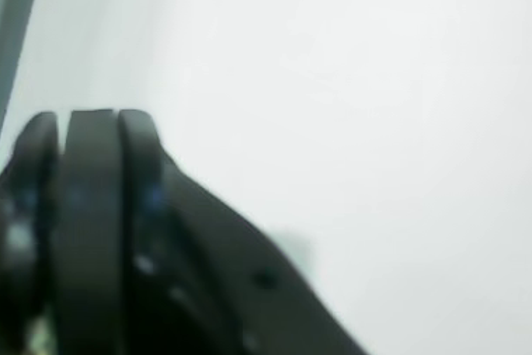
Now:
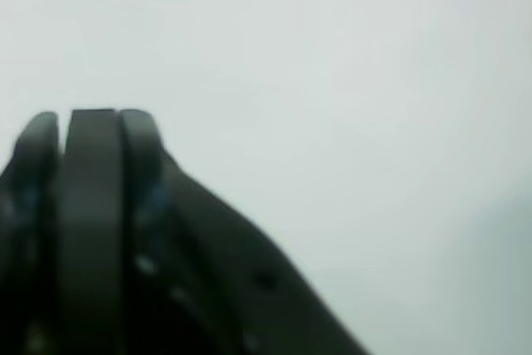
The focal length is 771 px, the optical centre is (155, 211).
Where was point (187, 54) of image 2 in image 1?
[301, 221]
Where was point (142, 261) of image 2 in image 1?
on the gripper
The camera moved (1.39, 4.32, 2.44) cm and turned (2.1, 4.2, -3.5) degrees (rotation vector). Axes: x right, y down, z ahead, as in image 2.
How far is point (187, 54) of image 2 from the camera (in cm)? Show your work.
Same point in image 1: (301, 221)
Lens distortion: small
With the camera's turn undone = (301, 221) rotated by (-2.1, -4.2, 3.5) degrees = (242, 256)
Disparity in y = 256 - 54 = 202 px
Pixels from centre = 256 - 211 = 45 px
Depth = (focal length * move down - pixels from centre * move ahead) / disparity = (771 * 4.32 - 45 * 2.44) / 202 = (3330.72 - 109.8) / 202 = 3220.92 / 202 = 15.9 cm
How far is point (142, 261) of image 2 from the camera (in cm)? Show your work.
Same point in image 1: it moves with the camera, so can't triangulate
Estimated depth ≈ 8.8 cm
